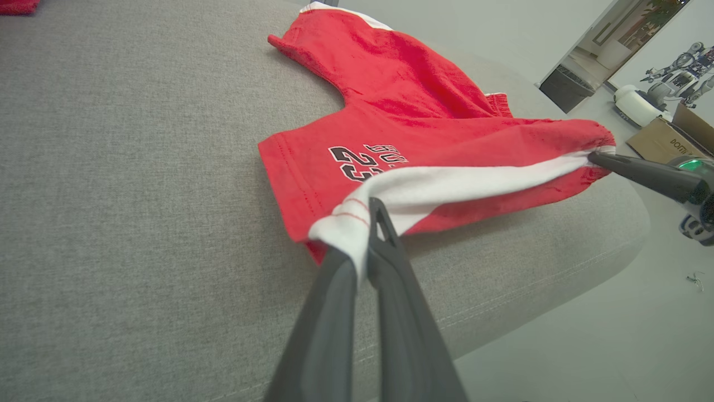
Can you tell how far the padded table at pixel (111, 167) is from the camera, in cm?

16.0

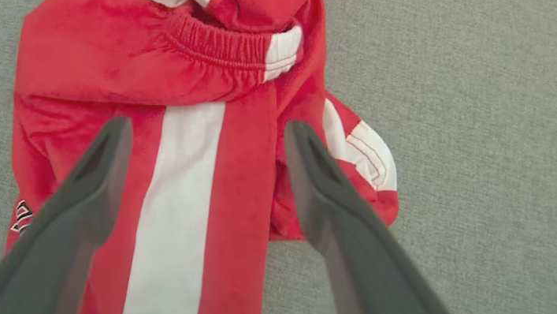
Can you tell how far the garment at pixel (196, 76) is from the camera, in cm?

17.9

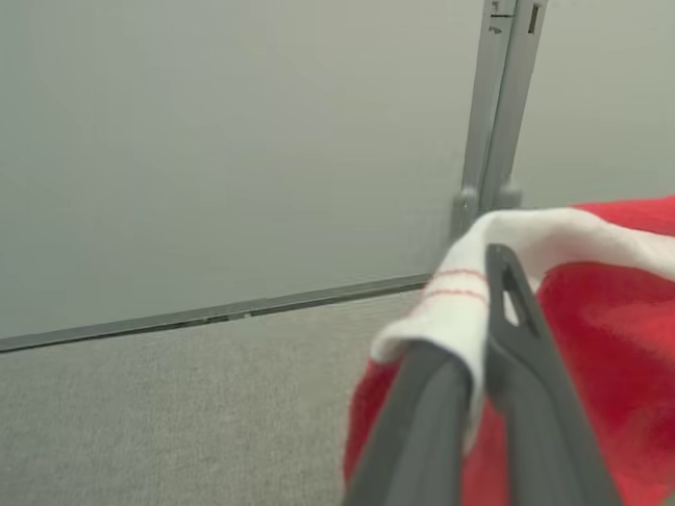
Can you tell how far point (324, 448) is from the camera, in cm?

28.9

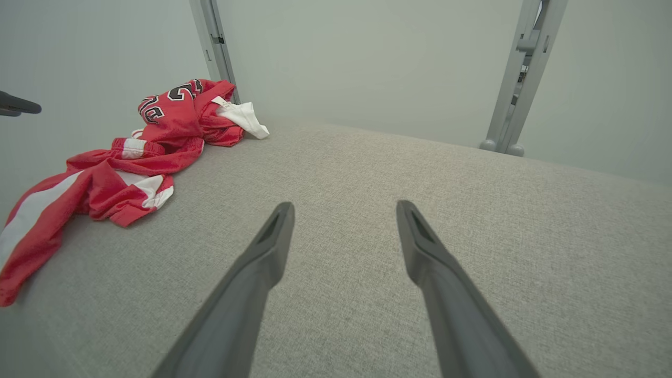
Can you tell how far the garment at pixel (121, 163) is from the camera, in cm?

31.5

